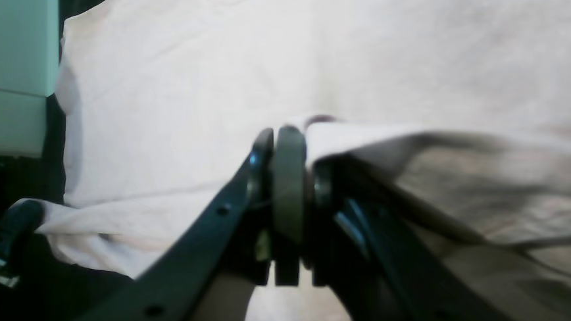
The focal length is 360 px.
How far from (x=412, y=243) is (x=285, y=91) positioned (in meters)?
0.185

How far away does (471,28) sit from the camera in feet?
0.548

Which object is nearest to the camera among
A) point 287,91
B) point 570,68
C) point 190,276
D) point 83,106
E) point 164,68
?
point 190,276

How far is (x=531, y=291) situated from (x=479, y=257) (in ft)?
0.066

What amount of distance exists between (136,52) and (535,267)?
0.412 m

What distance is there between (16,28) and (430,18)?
0.687 m

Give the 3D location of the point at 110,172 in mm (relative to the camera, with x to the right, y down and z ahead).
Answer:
(-211, 16, 442)

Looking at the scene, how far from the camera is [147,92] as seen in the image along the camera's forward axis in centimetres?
38.4

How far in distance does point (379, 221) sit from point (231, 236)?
3.3 centimetres

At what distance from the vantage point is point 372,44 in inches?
7.96

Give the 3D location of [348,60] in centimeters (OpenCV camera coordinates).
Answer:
(3.7, -5.7, 21.2)

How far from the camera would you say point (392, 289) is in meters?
0.063

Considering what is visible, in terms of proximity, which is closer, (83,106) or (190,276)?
(190,276)

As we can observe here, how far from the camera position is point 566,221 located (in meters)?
0.116

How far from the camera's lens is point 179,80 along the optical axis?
34.2 centimetres

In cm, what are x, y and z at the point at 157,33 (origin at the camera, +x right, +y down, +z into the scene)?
(-12.9, -12.8, 37.8)

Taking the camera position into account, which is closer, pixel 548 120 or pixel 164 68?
pixel 548 120

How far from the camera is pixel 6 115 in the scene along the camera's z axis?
60.2 centimetres

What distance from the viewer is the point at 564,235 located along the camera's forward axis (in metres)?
0.118

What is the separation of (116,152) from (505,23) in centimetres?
40.3

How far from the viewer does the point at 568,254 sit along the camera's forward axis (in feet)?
0.391

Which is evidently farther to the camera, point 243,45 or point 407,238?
point 243,45

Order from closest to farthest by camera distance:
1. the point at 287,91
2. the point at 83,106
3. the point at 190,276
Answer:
the point at 190,276 < the point at 287,91 < the point at 83,106
